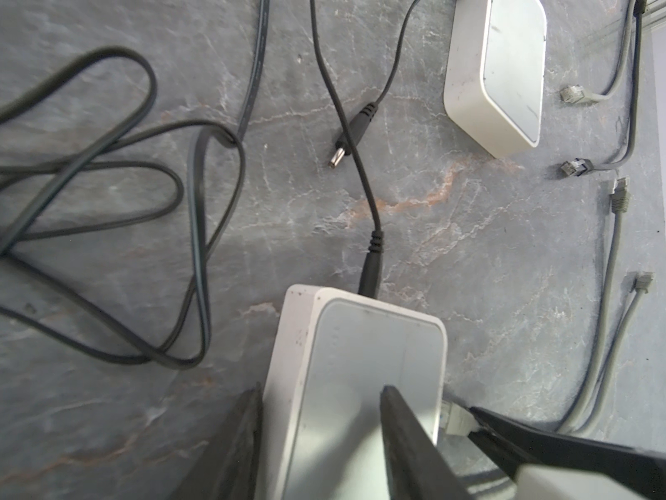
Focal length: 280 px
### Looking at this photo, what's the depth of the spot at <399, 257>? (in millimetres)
143

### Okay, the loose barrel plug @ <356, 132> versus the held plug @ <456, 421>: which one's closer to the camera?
loose barrel plug

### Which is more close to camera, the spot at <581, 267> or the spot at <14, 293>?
spot at <14, 293>

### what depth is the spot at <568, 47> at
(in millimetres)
295

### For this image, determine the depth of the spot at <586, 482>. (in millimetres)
67

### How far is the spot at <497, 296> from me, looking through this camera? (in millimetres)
194

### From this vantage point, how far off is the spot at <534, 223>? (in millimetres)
230

